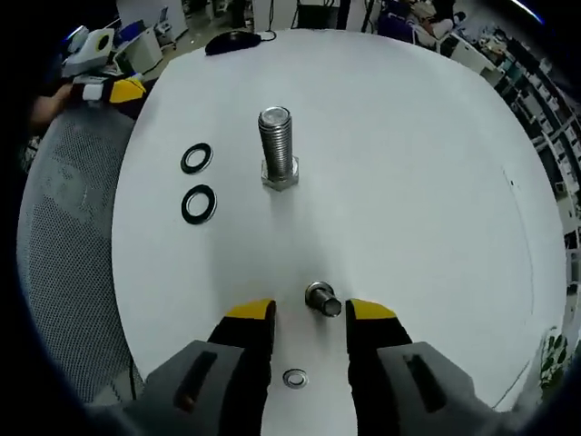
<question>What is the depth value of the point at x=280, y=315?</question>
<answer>about 12.5cm</answer>
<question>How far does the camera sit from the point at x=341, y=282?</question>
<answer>about 13.4cm</answer>
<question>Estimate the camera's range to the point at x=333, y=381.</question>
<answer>about 10.9cm</answer>
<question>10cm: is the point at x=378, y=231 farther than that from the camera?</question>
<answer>yes</answer>
